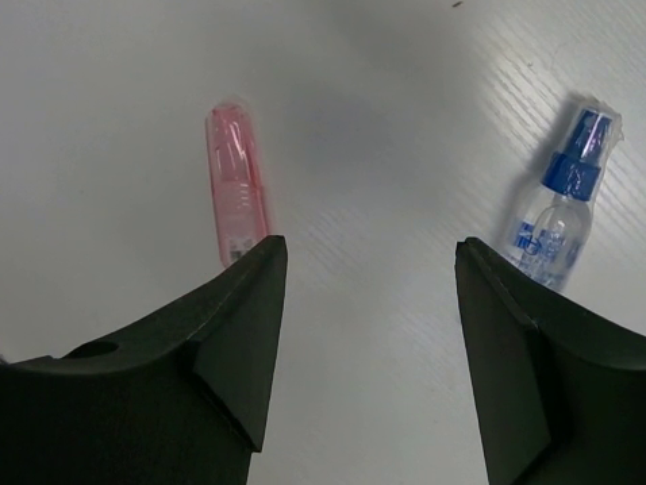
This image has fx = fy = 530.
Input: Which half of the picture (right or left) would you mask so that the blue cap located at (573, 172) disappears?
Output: Right
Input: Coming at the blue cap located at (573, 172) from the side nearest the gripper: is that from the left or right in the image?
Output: Left
